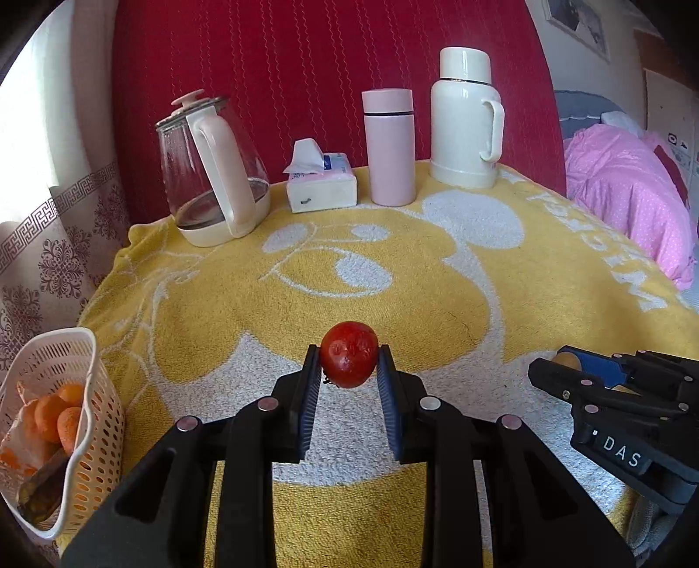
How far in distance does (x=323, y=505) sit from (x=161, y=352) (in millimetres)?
177

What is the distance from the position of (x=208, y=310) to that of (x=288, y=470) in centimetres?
16.0

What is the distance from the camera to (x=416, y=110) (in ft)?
2.32

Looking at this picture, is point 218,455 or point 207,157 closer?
point 218,455

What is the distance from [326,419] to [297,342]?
2.53 inches

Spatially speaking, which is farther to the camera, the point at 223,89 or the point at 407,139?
the point at 223,89

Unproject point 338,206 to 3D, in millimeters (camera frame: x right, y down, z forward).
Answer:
(-11, -109, 359)

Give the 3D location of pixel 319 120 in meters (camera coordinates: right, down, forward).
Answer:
(-0.081, -0.484, 0.676)

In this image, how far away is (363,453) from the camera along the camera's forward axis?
12.9 centimetres

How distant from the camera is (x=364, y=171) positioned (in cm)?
44.9

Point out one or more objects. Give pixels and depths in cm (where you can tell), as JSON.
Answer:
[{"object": "tissue pack", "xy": [321, 184], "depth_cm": 33.5}, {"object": "pink flask", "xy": [390, 149], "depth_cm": 30.3}, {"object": "red fruit", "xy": [350, 355], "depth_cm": 10.9}, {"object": "glass kettle", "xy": [210, 175]}, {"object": "white basket", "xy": [94, 393]}, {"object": "yellow towel", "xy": [393, 271], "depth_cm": 24.3}]

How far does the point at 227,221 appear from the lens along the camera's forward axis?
30.5 cm

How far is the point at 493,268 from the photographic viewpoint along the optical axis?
0.23 metres

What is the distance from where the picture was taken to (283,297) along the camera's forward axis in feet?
0.75

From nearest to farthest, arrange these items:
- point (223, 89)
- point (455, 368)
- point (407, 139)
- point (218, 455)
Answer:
point (218, 455), point (455, 368), point (407, 139), point (223, 89)

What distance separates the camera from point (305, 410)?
0.08 m

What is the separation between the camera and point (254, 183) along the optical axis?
1.167ft

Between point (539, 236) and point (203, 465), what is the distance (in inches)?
14.52
